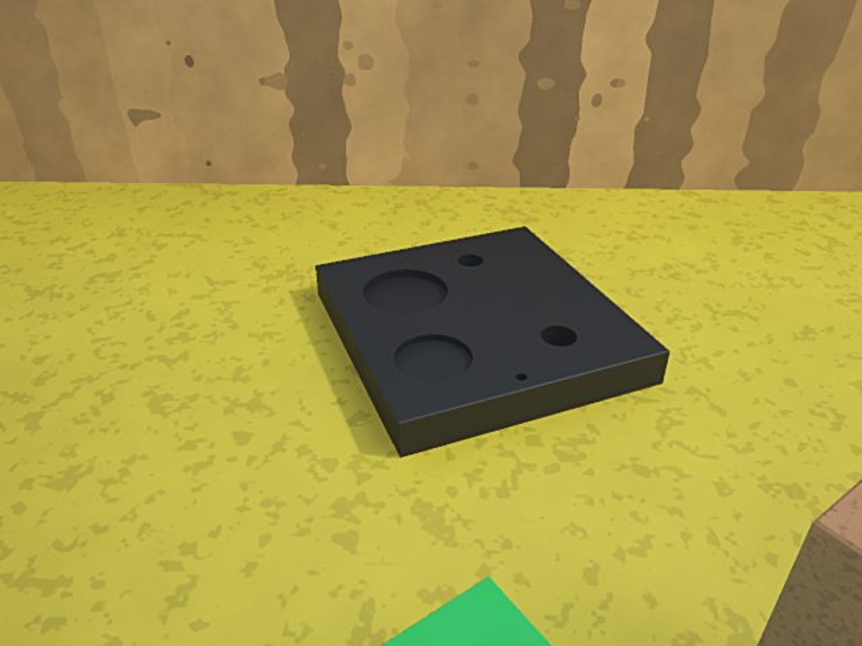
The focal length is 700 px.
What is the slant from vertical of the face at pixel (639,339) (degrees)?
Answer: 90
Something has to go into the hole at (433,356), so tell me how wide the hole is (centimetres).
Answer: 4
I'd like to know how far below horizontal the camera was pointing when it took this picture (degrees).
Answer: 34
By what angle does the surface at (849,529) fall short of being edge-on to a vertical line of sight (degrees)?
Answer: 90
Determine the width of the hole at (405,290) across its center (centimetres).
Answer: 5
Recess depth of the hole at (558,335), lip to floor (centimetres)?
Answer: 1
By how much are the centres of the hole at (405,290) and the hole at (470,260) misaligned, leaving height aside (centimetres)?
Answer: 5
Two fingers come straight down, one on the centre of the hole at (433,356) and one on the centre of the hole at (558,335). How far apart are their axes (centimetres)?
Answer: 7
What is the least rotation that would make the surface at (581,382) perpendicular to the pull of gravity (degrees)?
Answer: 89
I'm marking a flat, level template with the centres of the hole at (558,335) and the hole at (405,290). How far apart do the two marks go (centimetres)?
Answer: 9
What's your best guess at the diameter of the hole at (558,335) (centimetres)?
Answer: 2
